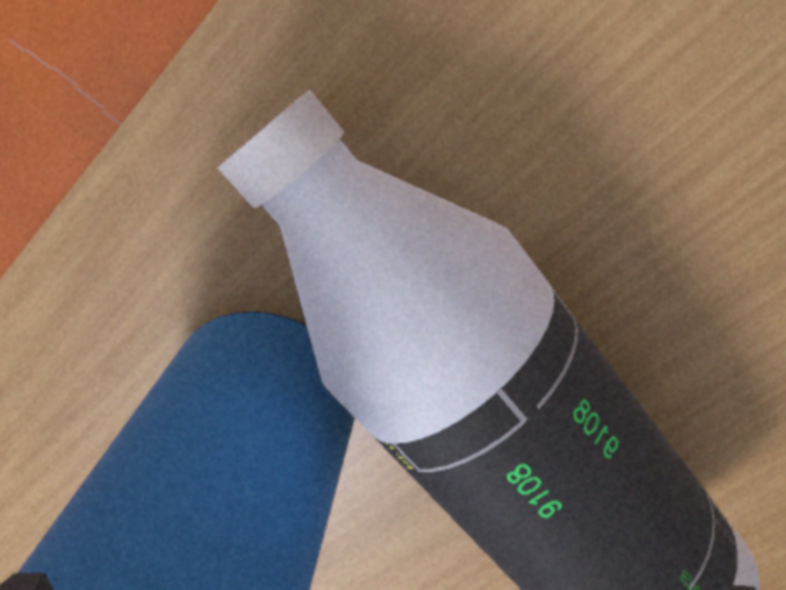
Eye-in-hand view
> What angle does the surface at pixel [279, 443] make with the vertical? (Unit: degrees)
~0°
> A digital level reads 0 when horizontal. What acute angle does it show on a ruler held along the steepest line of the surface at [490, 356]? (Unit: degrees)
~32°
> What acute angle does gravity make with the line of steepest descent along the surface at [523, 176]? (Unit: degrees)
~90°
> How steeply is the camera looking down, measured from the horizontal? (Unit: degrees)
~61°
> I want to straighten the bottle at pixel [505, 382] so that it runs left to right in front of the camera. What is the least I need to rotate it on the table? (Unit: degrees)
~51°
